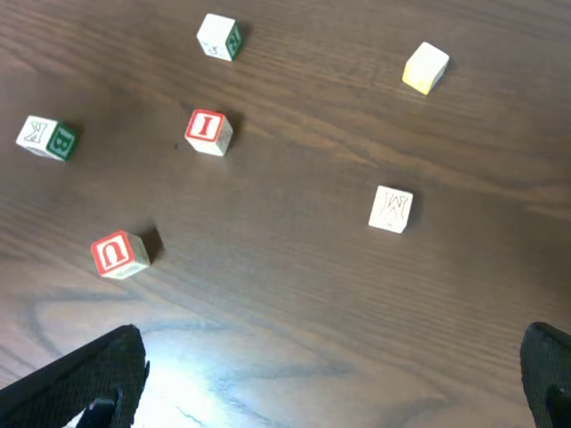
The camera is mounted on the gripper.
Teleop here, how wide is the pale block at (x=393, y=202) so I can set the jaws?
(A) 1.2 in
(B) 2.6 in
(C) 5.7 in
(A)

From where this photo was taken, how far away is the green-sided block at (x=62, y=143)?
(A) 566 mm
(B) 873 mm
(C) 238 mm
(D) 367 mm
(D)

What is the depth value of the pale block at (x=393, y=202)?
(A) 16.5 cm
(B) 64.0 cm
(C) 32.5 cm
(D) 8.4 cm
(C)

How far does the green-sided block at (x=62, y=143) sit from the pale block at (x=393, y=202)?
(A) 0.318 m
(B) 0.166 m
(A)

